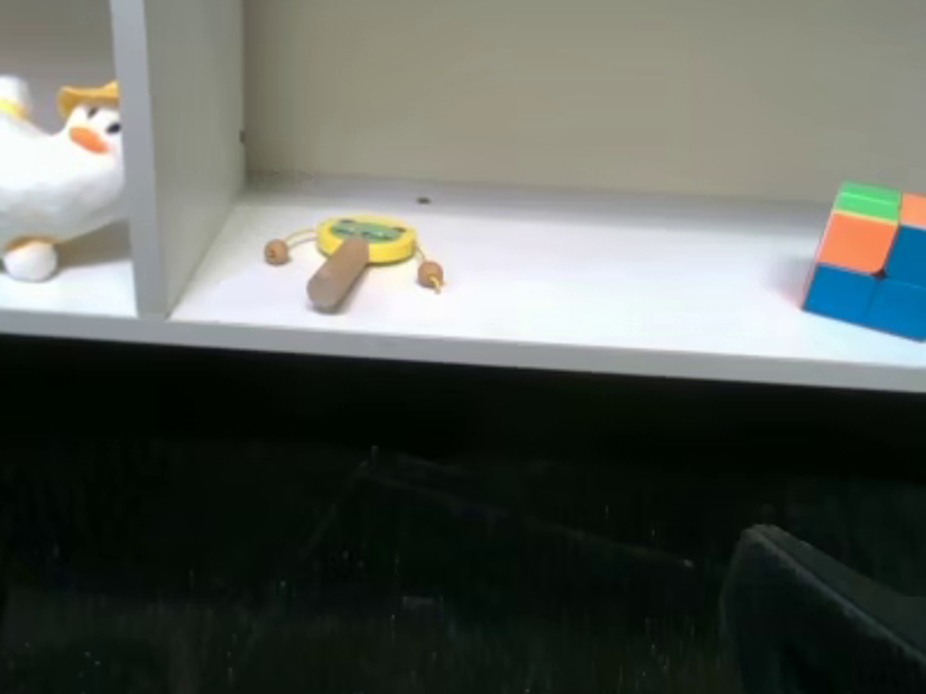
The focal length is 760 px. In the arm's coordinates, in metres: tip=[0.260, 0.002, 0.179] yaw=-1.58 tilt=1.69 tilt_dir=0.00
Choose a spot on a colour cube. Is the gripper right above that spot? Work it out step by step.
Colour cube: pixel (887, 261)
Where the gripper would land: below the image
Gap right in the image ≈ 0.230 m
Gap up in the image ≈ 0.269 m
Image right, in the arm's axes = (cos(yaw), sin(yaw)) = (cos(-1.58), sin(-1.58)) = (-0.009, -1.000)
Image up, in the arm's axes = (-sin(yaw), cos(yaw)) = (1.000, -0.009)
Move = gap right × image right + gap up × image up = 0.230 × (-0.009, -1.000) + 0.269 × (1.000, -0.009) = (0.267, -0.232) m
New position = tip + move = (0.260, 0.002) + (0.267, -0.232) = (0.527, -0.230) m
Length of the move = √(0.267² + (-0.232)²) = 0.354 m
Lined up (within 0.02 m)? 0.354 ≥ 0.02, so no
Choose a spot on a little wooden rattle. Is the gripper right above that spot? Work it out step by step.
Little wooden rattle: pixel (358, 254)
Where the gripper would land: below the image
Gap right in the image ≈ -0.025 m
Gap up in the image ≈ 0.288 m
Image right, in the arm's axes = (cos(yaw), sin(yaw)) = (cos(-1.58), sin(-1.58)) = (-0.009, -1.000)
Image up, in the arm's axes = (-sin(yaw), cos(yaw)) = (1.000, -0.009)
Move = gap right × image right + gap up × image up = -0.025 × (-0.009, -1.000) + 0.288 × (1.000, -0.009) = (0.288, 0.022) m
New position = tip + move = (0.260, 0.002) + (0.288, 0.022) = (0.548, 0.024) m
Length of the move = √(0.288² + 0.022²) = 0.289 m
Lined up (within 0.02 m)? 0.289 ≥ 0.02, so no
